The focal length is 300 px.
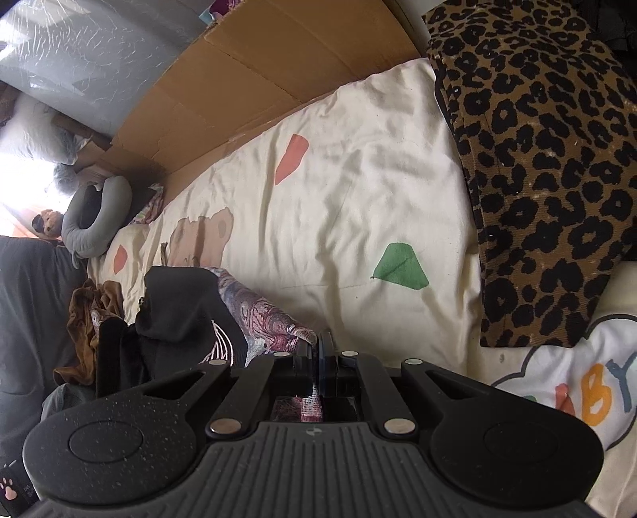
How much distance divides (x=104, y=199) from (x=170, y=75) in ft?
1.486

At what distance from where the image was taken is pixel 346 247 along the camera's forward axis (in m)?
0.300

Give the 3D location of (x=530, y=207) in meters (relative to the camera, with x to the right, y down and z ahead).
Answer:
(0.147, -0.043, 0.160)

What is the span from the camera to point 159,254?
57.5 cm

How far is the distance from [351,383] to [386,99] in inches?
12.95

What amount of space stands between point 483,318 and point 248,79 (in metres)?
0.465

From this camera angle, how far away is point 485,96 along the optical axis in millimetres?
168

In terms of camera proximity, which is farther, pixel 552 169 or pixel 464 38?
pixel 464 38

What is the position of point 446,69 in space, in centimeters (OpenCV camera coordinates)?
(11.0, -16.9, 19.0)

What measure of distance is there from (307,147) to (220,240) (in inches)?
7.64

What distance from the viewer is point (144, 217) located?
27.22 inches

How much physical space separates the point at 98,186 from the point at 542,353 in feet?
3.457

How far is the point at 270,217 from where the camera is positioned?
0.385 m

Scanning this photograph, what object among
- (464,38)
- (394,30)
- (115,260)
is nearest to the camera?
(464,38)

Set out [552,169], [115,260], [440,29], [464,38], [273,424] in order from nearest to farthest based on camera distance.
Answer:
[273,424]
[552,169]
[464,38]
[440,29]
[115,260]

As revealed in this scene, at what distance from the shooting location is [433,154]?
0.256m

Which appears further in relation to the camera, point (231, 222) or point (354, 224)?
point (231, 222)

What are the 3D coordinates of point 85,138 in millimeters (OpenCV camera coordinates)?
(-652, -372, 588)

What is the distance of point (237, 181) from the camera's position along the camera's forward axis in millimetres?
466

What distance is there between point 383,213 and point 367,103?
15.2cm

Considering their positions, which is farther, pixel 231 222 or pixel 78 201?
pixel 78 201

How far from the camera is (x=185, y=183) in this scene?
0.666 m

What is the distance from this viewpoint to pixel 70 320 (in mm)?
620
